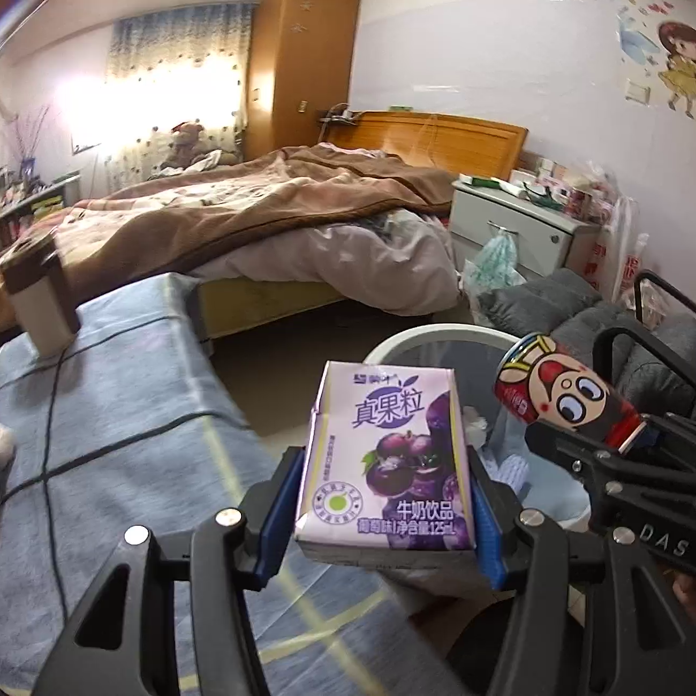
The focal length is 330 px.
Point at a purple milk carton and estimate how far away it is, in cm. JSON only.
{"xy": [384, 494], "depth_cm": 9.0}
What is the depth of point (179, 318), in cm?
32.1
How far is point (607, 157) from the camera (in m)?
0.781
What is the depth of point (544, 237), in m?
0.714
